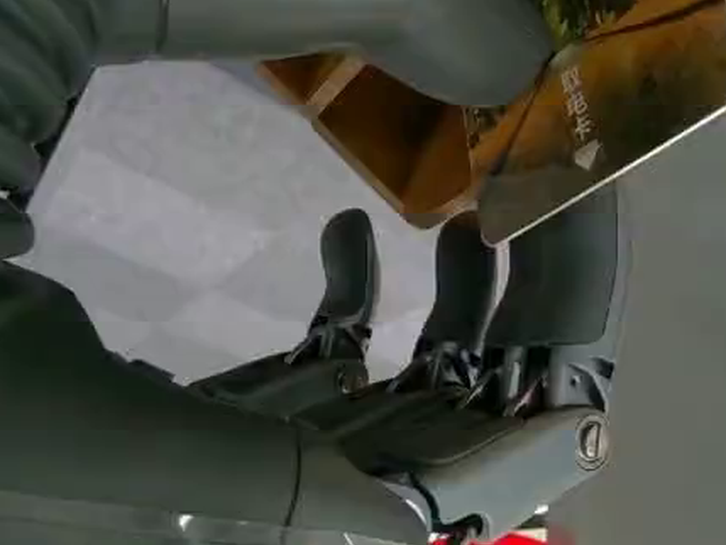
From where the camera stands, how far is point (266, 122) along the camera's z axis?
5.167ft

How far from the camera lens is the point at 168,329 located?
2629 millimetres

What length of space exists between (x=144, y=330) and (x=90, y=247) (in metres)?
0.545

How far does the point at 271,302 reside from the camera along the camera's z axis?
2.304m

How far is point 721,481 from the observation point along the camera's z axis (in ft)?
2.170

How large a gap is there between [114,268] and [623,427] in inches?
73.79

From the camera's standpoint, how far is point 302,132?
62.28 inches

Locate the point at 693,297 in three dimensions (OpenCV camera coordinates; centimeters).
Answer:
(36.8, 2.7, 77.1)

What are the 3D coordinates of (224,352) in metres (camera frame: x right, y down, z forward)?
(-0.478, 0.286, 2.734)

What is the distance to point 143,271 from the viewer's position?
7.423 ft

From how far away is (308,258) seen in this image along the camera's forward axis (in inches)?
79.97

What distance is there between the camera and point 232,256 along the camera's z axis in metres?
2.090

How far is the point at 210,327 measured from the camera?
255.1cm

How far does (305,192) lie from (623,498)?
1253 mm

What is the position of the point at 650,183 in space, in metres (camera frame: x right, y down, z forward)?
(0.347, -0.108, 0.843)

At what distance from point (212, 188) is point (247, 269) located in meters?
0.386

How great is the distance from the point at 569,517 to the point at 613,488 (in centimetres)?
4.9

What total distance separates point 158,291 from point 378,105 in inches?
90.43
